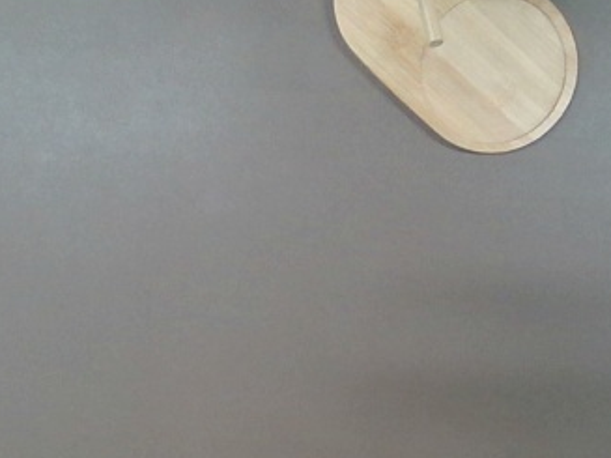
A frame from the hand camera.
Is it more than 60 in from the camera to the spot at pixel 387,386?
no
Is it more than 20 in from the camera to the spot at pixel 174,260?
yes
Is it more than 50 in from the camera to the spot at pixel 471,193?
no
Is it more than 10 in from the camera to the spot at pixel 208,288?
yes
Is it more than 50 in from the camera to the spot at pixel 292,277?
no
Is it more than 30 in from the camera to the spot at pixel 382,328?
no
